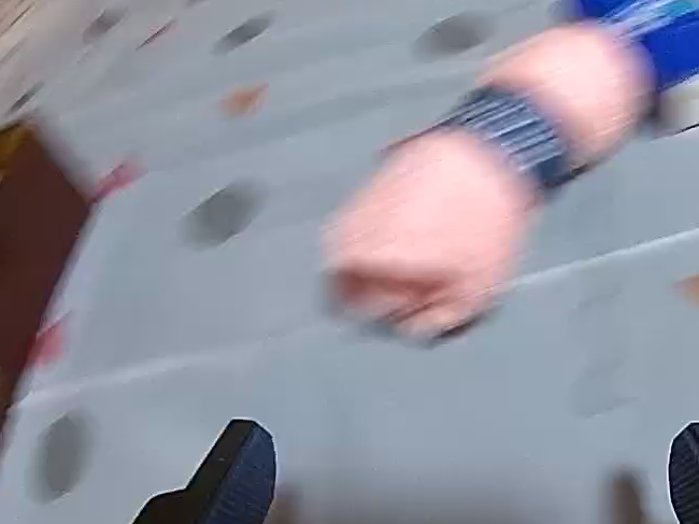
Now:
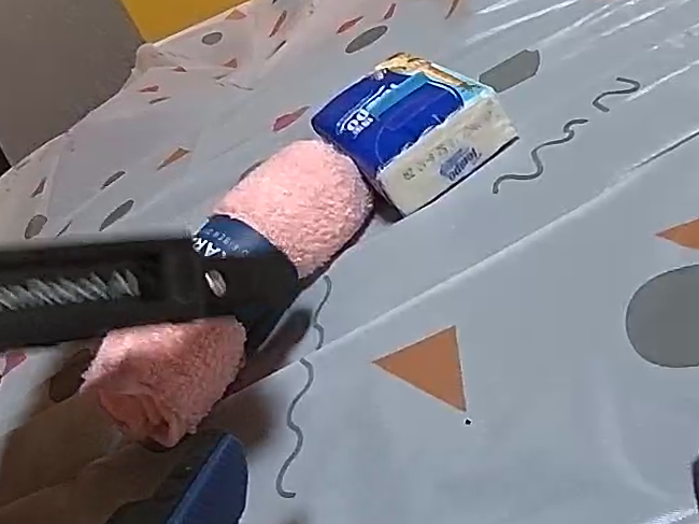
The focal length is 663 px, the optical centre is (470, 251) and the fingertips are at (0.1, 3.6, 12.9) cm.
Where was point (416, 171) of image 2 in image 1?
out of view
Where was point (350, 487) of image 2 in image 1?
[691, 406]
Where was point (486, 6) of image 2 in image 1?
out of view
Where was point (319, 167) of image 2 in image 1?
[602, 63]
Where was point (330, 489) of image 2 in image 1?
[674, 399]
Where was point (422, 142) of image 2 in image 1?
out of view
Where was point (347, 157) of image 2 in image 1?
[630, 60]
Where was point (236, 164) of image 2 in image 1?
[418, 15]
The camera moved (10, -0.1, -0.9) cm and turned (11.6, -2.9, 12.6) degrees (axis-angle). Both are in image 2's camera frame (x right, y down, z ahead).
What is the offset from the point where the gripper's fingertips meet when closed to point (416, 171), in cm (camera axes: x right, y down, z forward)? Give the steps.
Match in image 1: out of view, so can't triangulate
Estimated depth ~ 22.6 cm
Right of the camera = (x - centre x) * depth / focal length = (416 - 470) * 22.6 / 663 = -1.8 cm
Down from the camera = (y - centre y) * depth / focal length = (171 - 251) * 22.6 / 663 = -2.7 cm
From the fingertips = (right, down, depth) - fingertips = (-1.8, -2.7, 22.6) - (0.1, 3.6, 12.9) = (-1.9, -6.3, 9.7) cm
Is that point where the fingertips would close? no
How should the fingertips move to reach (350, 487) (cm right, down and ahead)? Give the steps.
Match in image 1: (691, 406)
Lens distortion: significant, but it mostly cancels in the depth
Corrected for the turn = (691, 406) rotated by (-11.6, 2.9, -12.6) degrees = (791, 498)
Shift in x = 791 - 350 = 441 px
Pixels from centre = 791 - 470 = 321 px
Depth = (focal length * move right - pixels from centre * move ahead) / shift = (663 * 10 - 321 * (-0.9)) / 441 = (6630 - (-288.9)) / 441 = 6918.9 / 441 = 15.7 cm
Right of the camera ~ -3.0 cm
Down from the camera ~ 5.9 cm
From the fingertips = (right, down, depth) - fingertips = (-3.0, 5.9, 15.7) - (0.1, 3.6, 12.9) = (-3.1, 2.3, 2.8) cm
Is that point where the fingertips would close? no
